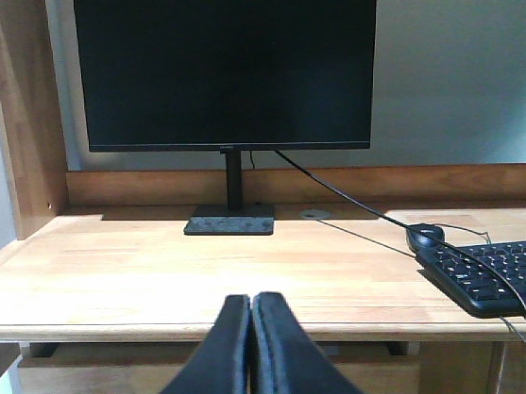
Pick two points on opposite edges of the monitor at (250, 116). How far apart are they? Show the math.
Real size: about 52.6 cm
Edge pixels: (86, 116), (370, 116)
Size in pixels = 370 - 86 = 284 px
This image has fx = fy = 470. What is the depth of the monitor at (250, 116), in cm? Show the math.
Depth = focal length * real size / size in pixels = 470 * 52.6 / 284 = 87.0 cm
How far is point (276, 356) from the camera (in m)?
0.086
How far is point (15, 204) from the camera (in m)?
0.862
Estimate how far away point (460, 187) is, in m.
1.052
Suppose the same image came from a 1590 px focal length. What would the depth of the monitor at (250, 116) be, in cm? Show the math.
Depth = focal length * real size / size in pixels = 1590 * 52.6 / 284 = 294.5 cm
